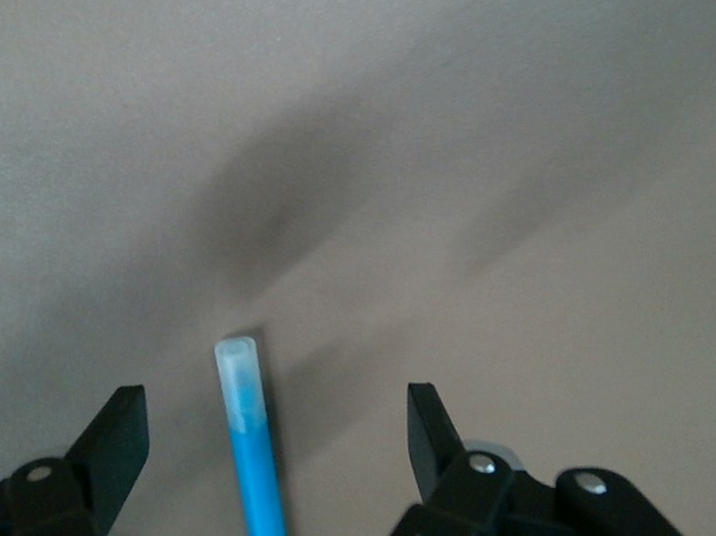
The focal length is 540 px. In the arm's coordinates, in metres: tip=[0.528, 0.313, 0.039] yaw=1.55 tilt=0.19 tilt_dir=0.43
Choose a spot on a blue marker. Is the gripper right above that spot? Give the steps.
Blue marker: at (236, 353)
Where the gripper would land: (273, 329)
Gap right in the image ≈ -0.014 m
Gap up in the image ≈ -0.006 m
Image right, in the arm's axes = (cos(yaw), sin(yaw)) = (cos(1.55), sin(1.55)) = (0.021, 1.000)
Image up, in the arm's axes = (-sin(yaw), cos(yaw)) = (-1.000, 0.021)
Move = gap right × image right + gap up × image up = -0.014 × (0.021, 1.000) + (-0.006) × (-1.000, 0.021) = (0.006, -0.014) m
Goal = tip + move = (0.528, 0.313) + (0.006, -0.014) = (0.534, 0.299) m
Length of the move = √(0.006² + (-0.014)²) = 0.015 m
Lined up (within 0.02 m)? 0.015 < 0.02, so yes
